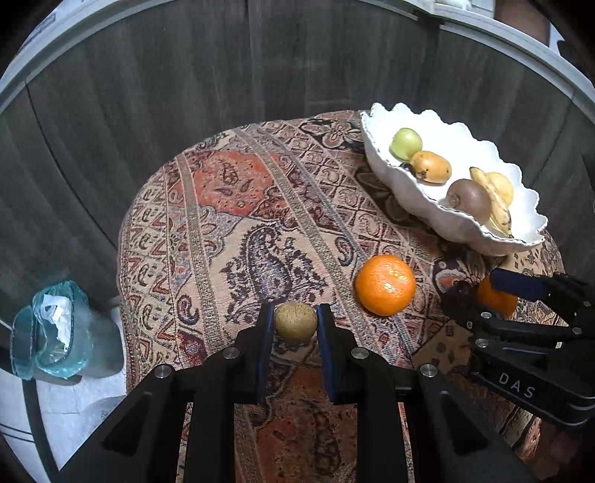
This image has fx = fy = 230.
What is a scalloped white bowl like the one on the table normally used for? It is normally used for holding or serving food such as fruit.
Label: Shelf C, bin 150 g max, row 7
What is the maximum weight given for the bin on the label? The maximum weight given is 150 g.
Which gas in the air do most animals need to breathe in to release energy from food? Most animals need oxygen.
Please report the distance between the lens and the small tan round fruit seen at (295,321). 10.6 centimeters
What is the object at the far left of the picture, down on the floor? It is a bin with a teal plastic liner in it.
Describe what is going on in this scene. Black robot grippers are working over a table covered with a patterned cloth. One holds a small round tan item near an orange piece of fruit, and another on the right is by a second orange item. A white scalloped bowl of assorted fruit sits at the back, with dark wood-look panels behind the table.
